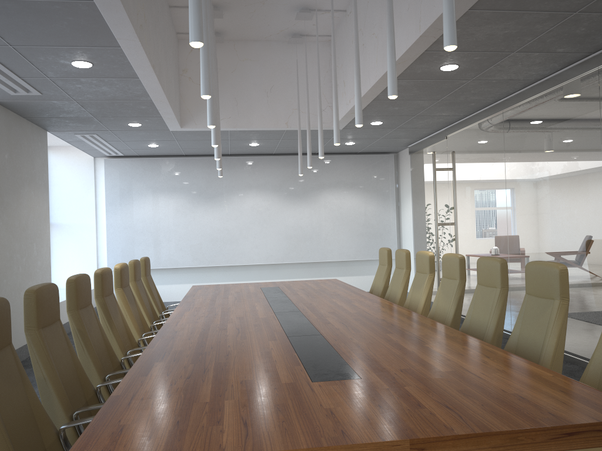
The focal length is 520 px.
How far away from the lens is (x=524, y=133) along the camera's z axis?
23.3 feet

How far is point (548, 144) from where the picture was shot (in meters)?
6.57

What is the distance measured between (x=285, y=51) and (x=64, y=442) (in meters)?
7.56

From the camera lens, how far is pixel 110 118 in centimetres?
794

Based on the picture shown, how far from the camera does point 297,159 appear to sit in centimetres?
1205

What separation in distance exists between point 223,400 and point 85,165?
408 inches

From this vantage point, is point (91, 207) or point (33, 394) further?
point (91, 207)

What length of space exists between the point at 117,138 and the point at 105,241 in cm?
302

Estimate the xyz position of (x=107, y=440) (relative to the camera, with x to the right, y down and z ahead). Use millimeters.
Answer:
(-754, 837, 2030)

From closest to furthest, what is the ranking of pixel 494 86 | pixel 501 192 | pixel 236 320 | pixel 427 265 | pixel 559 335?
pixel 559 335 < pixel 236 320 < pixel 427 265 < pixel 494 86 < pixel 501 192

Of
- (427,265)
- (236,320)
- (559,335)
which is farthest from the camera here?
(427,265)

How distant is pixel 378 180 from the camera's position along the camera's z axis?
40.3 ft

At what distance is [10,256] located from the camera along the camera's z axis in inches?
279

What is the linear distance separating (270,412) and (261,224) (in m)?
9.70

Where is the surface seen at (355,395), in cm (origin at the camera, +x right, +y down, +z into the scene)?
(26, 81, 247)

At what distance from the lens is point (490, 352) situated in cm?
322

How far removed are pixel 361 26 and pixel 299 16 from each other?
3.87ft

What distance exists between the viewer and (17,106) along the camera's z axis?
7.03 m

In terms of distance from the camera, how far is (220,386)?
270 cm

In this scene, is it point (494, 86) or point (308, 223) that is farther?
point (308, 223)

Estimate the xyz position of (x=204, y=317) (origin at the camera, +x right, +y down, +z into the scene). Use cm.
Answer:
(-92, 88, 494)

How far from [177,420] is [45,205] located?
24.1 ft

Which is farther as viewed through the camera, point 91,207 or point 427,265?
point 91,207
